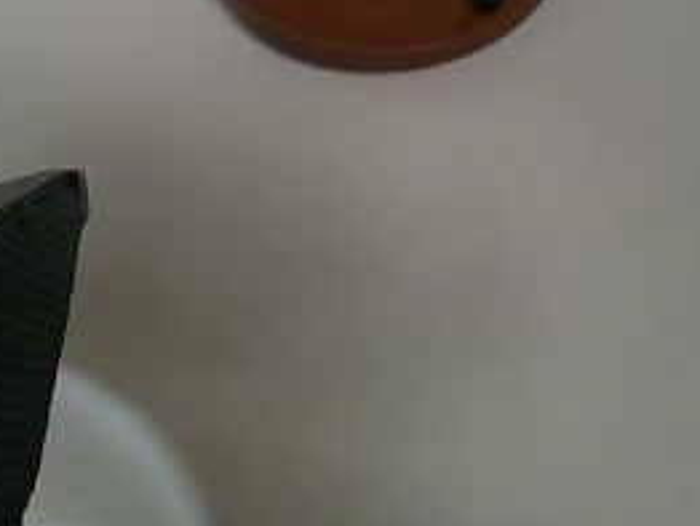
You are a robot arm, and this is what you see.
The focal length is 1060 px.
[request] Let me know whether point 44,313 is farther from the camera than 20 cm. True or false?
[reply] False
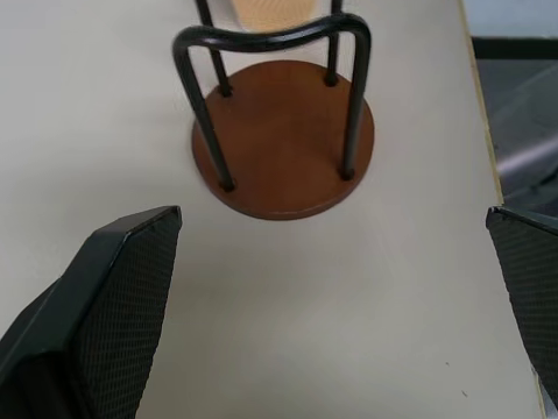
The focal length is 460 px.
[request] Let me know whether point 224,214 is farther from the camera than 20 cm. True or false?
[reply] True
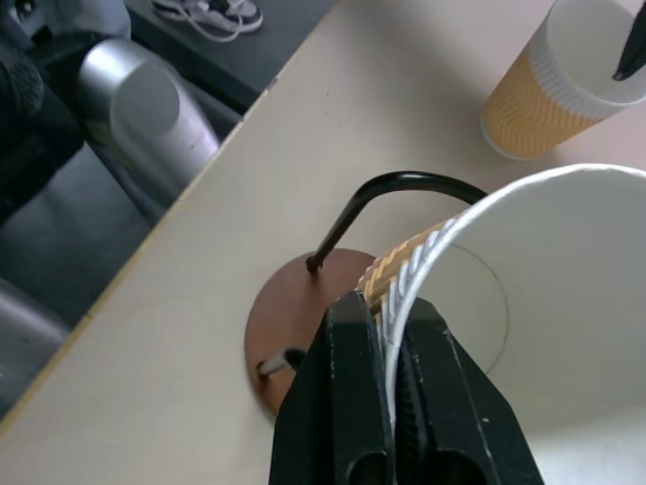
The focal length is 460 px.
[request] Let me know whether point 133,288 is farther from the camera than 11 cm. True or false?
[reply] True
